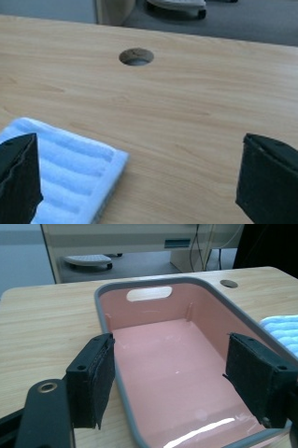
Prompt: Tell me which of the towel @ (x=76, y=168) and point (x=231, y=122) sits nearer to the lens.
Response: the towel @ (x=76, y=168)

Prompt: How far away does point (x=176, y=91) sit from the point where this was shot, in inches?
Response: 14.7 inches

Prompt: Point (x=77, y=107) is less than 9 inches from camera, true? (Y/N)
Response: N

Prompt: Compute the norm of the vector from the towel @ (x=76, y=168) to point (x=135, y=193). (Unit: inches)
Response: 2.2 inches

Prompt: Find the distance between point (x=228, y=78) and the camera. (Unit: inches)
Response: 15.6 inches

